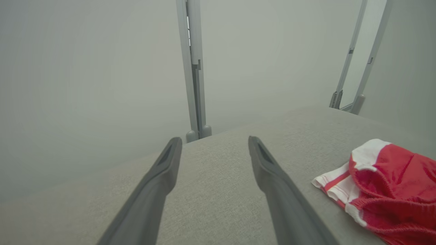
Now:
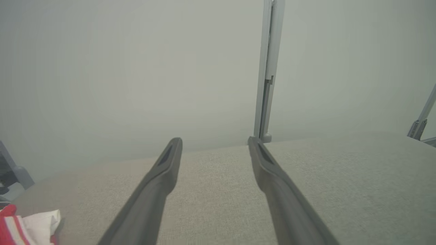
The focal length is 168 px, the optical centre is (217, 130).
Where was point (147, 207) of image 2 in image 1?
on the gripper
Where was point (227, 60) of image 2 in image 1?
[137, 41]
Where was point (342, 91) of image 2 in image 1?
[272, 71]
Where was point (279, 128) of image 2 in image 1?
[218, 116]
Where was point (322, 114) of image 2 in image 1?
[257, 97]
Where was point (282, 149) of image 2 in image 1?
[216, 144]
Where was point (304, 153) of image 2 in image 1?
[241, 145]
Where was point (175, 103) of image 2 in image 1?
[74, 105]
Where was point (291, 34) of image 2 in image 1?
[212, 8]
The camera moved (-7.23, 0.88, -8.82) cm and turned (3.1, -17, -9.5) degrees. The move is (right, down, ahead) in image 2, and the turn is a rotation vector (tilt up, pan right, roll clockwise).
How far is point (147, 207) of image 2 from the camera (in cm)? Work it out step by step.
Match in image 1: it moves with the camera, so can't triangulate
Depth by eye ≈ 6.2 cm
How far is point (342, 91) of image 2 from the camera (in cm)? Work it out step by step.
Match in image 1: (272, 71)
Lens distortion: small
With the camera's turn undone = (272, 71) rotated by (-3.1, 17, 9.5) degrees = (344, 88)
Shift in y = 88 − 91 = -3 px, too small to triangulate
Depth by eye ≈ 75.4 cm
